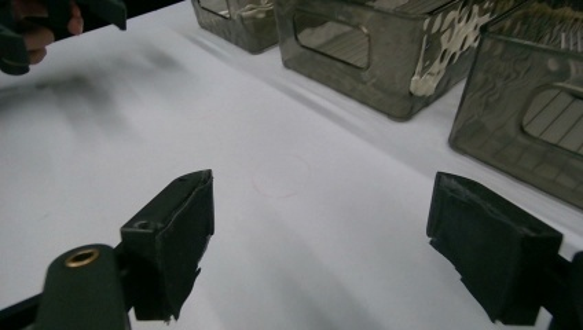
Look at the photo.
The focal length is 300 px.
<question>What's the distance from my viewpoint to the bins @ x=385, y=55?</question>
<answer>The depth of the bins @ x=385, y=55 is 0.198 m.</answer>
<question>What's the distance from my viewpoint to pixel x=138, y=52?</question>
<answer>The depth of pixel x=138, y=52 is 0.384 m.</answer>
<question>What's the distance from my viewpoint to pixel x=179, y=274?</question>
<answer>The depth of pixel x=179, y=274 is 0.072 m.</answer>
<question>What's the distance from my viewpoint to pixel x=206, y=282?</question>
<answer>The depth of pixel x=206, y=282 is 0.154 m.</answer>
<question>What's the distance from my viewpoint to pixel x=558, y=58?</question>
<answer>The depth of pixel x=558, y=58 is 0.128 m.</answer>
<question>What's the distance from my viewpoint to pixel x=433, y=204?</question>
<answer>The depth of pixel x=433, y=204 is 0.094 m.</answer>
